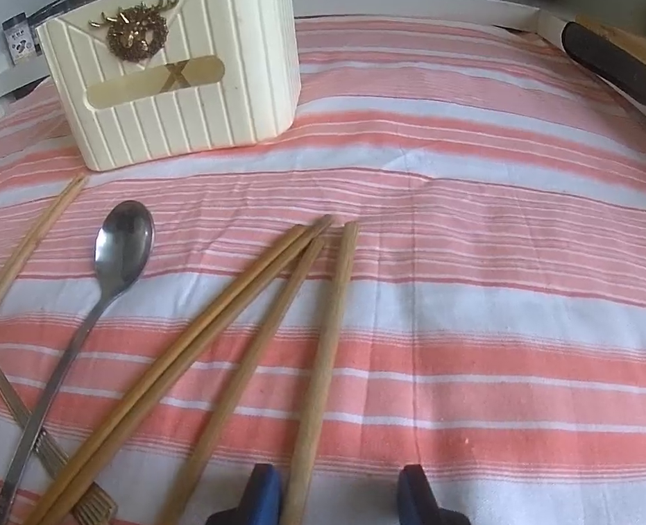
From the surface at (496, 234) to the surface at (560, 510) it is 13.0 cm.
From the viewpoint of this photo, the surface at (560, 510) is 10.1 cm away.
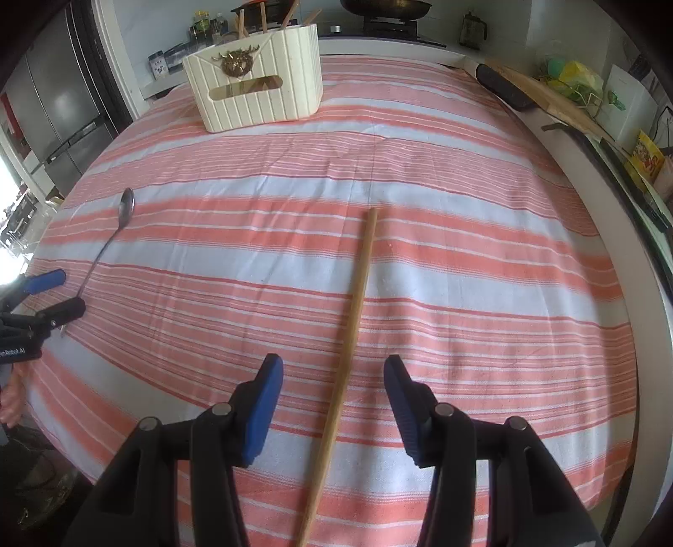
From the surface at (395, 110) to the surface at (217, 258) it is 28.6 cm.
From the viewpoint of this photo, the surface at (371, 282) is 16.1 cm away.
